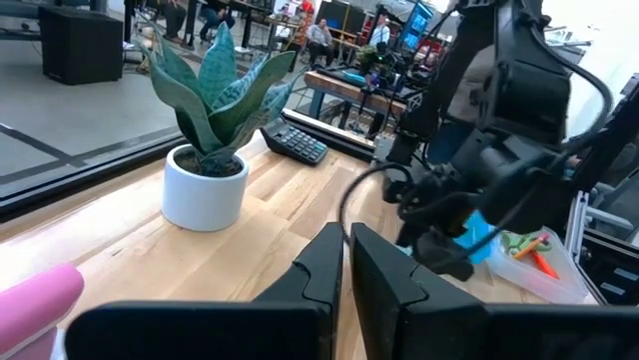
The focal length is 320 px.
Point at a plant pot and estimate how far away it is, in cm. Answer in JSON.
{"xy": [203, 199], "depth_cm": 37.4}
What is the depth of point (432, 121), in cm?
69.8
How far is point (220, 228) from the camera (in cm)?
40.6
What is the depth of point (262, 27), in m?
4.399
